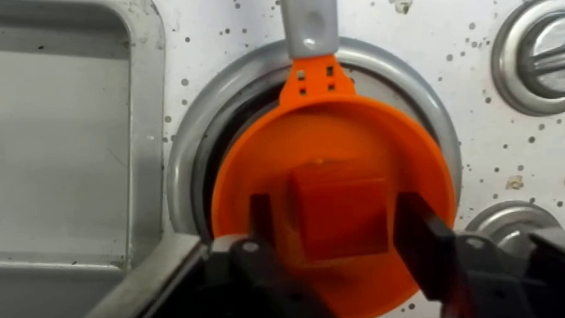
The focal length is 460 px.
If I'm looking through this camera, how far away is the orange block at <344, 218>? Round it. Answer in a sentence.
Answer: The camera depth at the orange block at <344, 218> is 6 in.
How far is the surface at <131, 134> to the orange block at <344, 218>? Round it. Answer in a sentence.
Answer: The Euclidean distance from the surface at <131, 134> to the orange block at <344, 218> measures 4 in.
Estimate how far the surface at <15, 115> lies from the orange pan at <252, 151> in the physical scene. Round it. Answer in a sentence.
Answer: From the orange pan at <252, 151> to the surface at <15, 115> it is 7 in.
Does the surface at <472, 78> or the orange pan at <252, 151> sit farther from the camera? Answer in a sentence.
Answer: Of the surface at <472, 78> and the orange pan at <252, 151>, the more remote from the camera is the surface at <472, 78>.
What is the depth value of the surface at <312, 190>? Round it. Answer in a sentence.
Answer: From where the picture was taken, the surface at <312, 190> is about 6 in away.
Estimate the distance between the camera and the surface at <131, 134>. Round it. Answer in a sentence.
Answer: The surface at <131, 134> sits 8 in from the camera.
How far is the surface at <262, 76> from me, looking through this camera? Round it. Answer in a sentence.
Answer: The distance from the camera to the surface at <262, 76> is 8 in.
